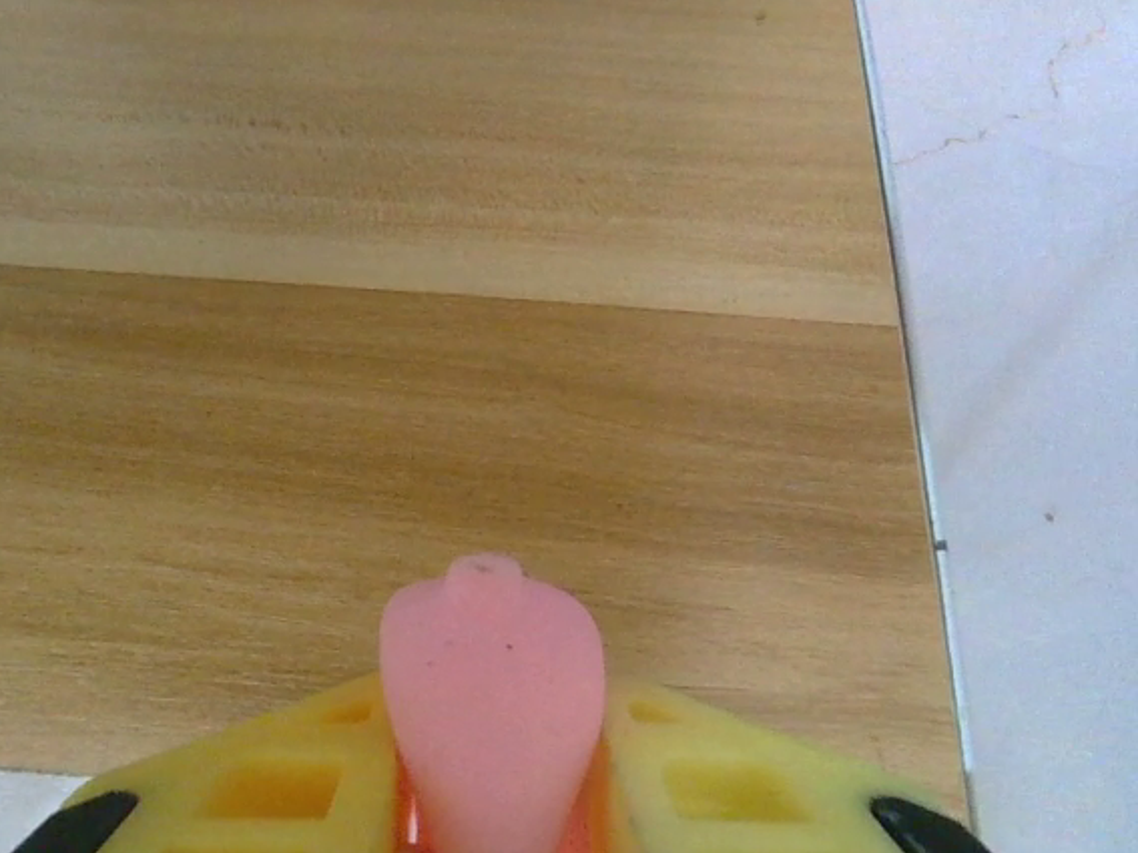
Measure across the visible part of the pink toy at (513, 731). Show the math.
Actual size ≈ 1.9 cm
Edges: (394, 731), (601, 731)
Size in pixels = 601 - 394 = 207 px
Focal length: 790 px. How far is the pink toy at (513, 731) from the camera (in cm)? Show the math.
Depth = focal length * actual size / size in pixels = 790 * 1.9 / 207 = 7.3 cm
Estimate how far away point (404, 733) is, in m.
0.073
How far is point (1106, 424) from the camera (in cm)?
30.5
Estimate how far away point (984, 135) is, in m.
0.357
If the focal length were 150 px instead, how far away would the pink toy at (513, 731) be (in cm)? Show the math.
Depth = focal length * actual size / size in pixels = 150 * 1.9 / 207 = 1.4 cm
